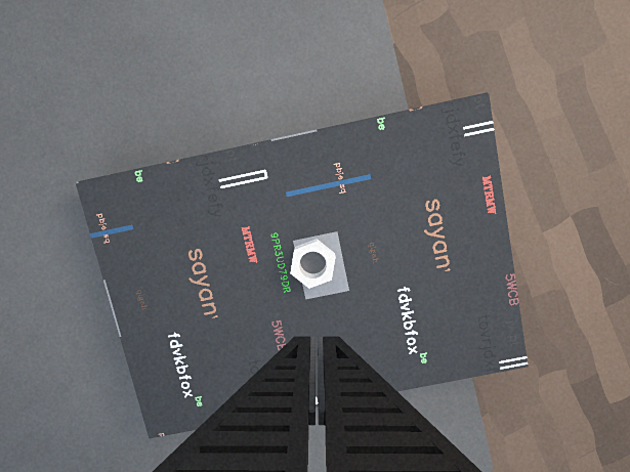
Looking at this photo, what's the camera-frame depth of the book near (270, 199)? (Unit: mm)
179
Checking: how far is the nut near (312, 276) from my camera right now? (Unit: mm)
176
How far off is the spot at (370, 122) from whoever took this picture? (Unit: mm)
174
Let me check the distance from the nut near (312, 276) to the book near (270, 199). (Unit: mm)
42
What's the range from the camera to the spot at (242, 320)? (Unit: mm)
186
